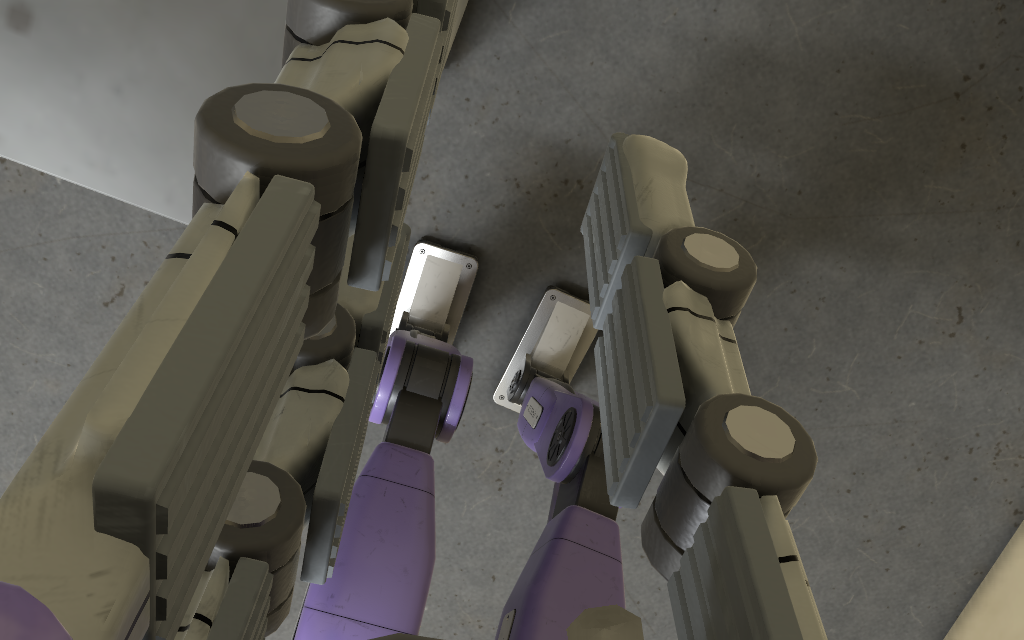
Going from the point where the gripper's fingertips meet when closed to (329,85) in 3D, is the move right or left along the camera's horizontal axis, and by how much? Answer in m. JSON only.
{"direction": "left", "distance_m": 0.018}

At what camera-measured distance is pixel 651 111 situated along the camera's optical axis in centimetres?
138.2

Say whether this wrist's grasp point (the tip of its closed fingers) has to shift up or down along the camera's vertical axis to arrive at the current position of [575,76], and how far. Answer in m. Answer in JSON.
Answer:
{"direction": "up", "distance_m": 0.326}

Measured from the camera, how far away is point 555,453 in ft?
3.380

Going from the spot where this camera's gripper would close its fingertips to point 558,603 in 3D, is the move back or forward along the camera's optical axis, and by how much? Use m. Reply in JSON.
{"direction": "forward", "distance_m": 0.729}

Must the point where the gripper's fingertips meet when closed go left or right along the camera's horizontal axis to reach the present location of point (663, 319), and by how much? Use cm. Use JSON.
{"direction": "right", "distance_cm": 2.0}

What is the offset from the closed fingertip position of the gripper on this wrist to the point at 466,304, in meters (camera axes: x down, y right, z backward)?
(-0.009, -0.069, -1.328)

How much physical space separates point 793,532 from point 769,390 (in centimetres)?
26.8

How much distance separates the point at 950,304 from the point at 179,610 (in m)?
1.580

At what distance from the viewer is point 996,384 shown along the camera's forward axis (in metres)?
1.535

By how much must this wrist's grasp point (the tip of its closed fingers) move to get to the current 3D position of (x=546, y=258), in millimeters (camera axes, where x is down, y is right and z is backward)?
(-77, 52, -1303)

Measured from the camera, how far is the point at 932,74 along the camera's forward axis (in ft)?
4.483

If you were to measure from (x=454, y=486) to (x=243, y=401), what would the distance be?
154.5 centimetres

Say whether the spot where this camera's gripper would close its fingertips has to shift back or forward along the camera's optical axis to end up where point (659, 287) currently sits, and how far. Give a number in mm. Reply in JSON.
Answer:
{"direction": "back", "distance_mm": 22}

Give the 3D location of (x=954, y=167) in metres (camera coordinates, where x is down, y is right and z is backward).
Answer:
(-0.221, 0.641, -1.413)

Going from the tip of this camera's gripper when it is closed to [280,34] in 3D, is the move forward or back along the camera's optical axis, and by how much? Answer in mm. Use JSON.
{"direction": "forward", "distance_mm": 323}

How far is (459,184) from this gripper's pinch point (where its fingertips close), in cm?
127.8

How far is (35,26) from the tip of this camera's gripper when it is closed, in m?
0.416

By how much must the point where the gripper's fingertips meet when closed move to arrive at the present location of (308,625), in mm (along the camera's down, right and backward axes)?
(270, -170, -662)

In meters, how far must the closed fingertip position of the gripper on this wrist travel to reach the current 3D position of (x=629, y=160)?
0.023
